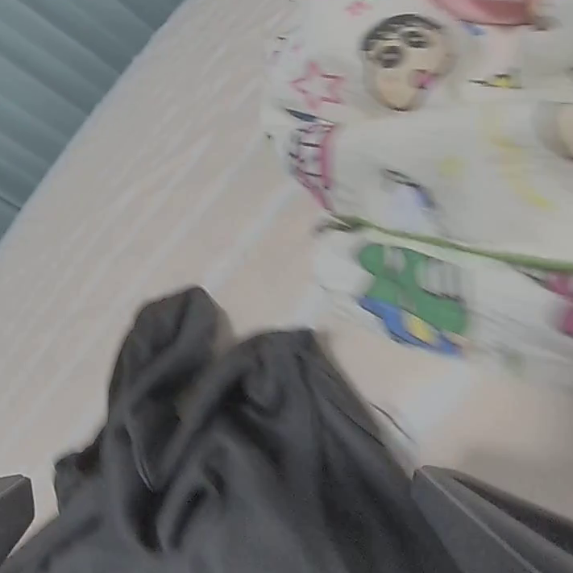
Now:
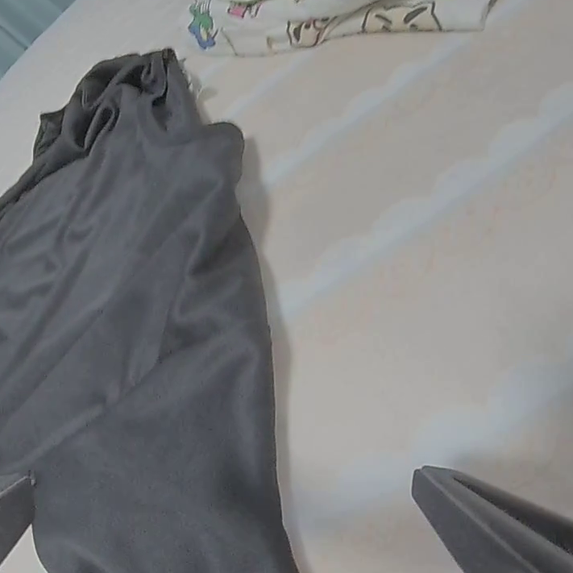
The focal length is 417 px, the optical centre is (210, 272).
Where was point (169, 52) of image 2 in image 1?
[307, 341]
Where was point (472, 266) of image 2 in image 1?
out of view
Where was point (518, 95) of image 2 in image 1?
out of view
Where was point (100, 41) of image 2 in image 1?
[112, 233]
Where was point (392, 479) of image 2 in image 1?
out of view
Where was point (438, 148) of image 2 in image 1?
out of view
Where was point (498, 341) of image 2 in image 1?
out of view
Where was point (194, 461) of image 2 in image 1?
out of view
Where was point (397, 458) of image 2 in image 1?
out of view
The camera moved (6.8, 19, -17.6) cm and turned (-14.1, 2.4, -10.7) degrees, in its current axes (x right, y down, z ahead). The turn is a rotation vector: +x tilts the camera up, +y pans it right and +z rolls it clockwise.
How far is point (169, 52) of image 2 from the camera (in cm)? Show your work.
In image 1: (307, 341)
Lens distortion: too large to triangulate
Depth by eye ~ 34.2 cm
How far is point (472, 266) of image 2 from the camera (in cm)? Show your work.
In image 1: out of view, so can't triangulate
Depth by eye ~ 13.2 cm
